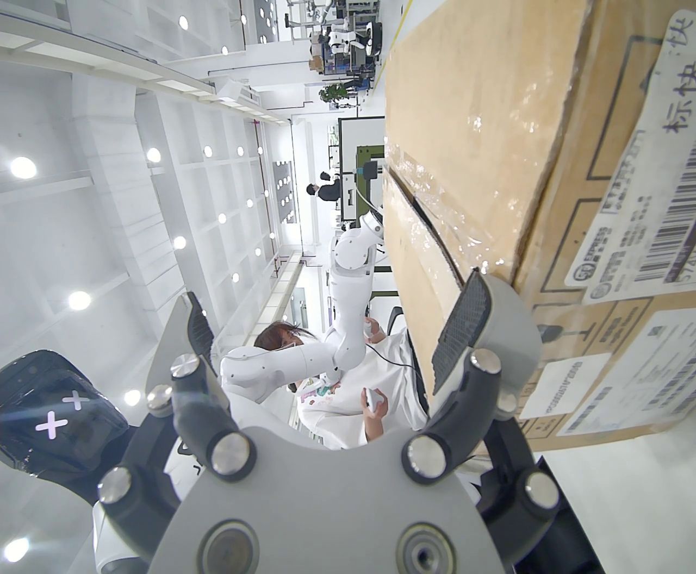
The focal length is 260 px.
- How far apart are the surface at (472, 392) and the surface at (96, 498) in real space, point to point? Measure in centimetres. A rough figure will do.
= 62
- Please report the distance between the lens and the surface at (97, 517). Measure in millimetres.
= 350
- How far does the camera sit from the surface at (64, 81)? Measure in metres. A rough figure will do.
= 3.26
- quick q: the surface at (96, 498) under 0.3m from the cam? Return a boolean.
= False
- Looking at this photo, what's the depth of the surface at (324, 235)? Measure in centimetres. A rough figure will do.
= 728
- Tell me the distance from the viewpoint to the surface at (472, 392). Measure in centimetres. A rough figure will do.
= 7
